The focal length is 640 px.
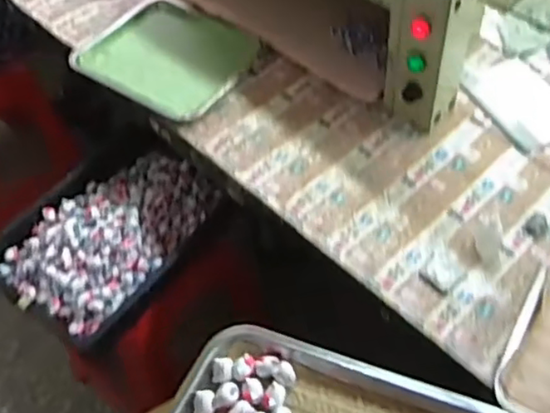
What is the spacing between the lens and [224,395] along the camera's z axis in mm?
657

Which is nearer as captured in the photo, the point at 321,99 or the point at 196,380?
the point at 196,380

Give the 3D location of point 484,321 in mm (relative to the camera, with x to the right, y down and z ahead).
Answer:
(279, 152, 828)

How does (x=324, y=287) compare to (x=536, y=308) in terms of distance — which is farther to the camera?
(x=324, y=287)

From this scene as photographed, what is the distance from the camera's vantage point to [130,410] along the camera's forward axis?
1359 mm

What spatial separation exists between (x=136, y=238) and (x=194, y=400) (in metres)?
0.53

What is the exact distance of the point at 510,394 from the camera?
2.471 ft

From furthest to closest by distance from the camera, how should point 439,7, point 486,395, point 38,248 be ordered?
point 38,248 > point 439,7 > point 486,395

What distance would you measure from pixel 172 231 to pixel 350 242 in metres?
0.39

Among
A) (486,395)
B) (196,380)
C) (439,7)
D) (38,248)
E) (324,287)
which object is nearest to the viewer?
(196,380)

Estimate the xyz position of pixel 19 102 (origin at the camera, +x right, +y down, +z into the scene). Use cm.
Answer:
(-59.1, -24.4, 155.4)

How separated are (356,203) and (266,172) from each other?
15.6 centimetres

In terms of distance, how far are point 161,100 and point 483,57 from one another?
23.10 inches

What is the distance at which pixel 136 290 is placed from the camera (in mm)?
1114

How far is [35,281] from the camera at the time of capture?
1138mm

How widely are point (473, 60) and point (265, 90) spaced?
1.247ft

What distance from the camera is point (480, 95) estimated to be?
3.555 ft

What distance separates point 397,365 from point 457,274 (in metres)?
0.19

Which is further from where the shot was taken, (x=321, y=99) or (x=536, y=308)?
(x=321, y=99)

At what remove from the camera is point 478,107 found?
1.06 meters

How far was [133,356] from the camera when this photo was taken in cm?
123.8

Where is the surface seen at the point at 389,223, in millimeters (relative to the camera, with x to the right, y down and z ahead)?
(173, 25, 949)

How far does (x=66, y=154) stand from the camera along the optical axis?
1652 millimetres
